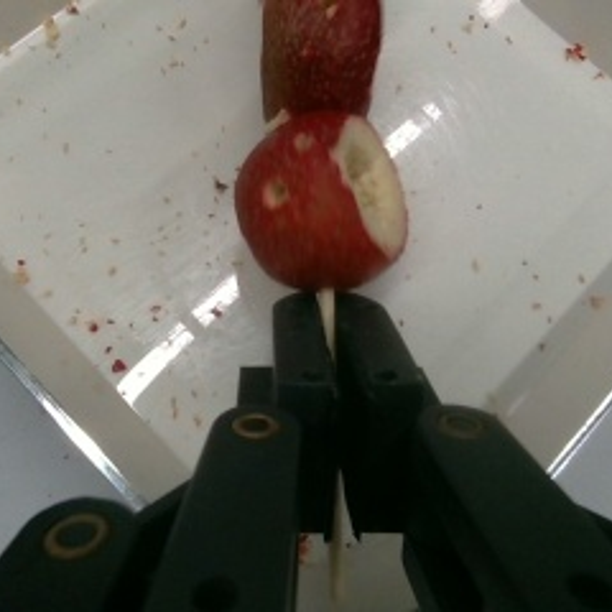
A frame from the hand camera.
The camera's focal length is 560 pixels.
What's the minimum gripper opening that fits around the red cored fruit at column 320, row 195?
[a] 0.025m
[b] 0.099m
[c] 0.050m
[d] 0.013m
[a] 0.025m
So which is further, the white tray at column 44, row 141 or the red cored fruit at column 320, row 195?
[a] the white tray
[b] the red cored fruit
[a] the white tray
